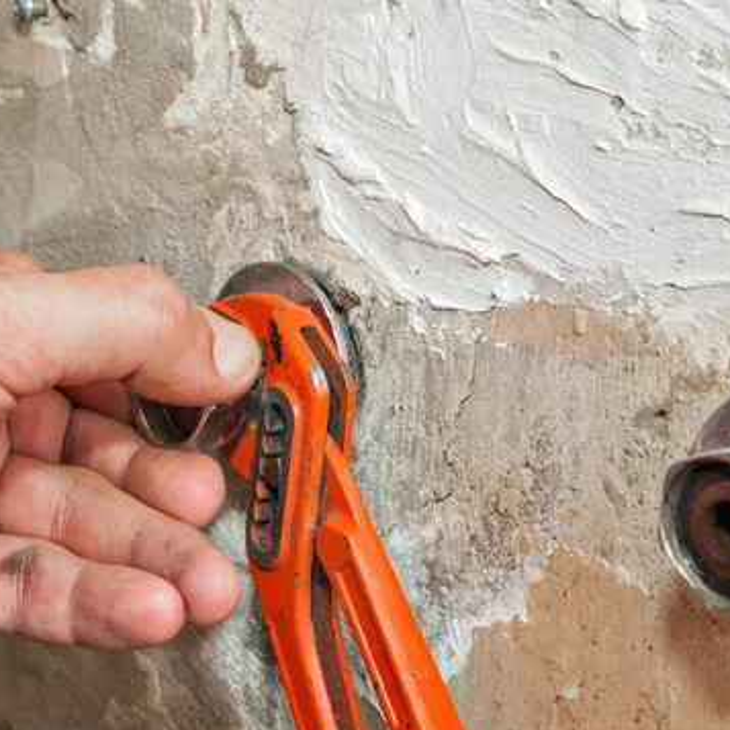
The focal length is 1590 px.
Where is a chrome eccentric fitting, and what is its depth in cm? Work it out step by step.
Position in the image: (244, 409)
Edges: (166, 446), (315, 283)
Size in the image = sqrt((315 - 166)**2 + (446 - 283)**2) = 221 px
Actual size ~ 5.0 cm
Depth = focal length * actual size / size in the image = 1590 * 5.0 / 221 = 36.0 cm
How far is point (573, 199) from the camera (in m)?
0.302
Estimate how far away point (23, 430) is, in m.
0.401
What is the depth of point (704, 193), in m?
0.284
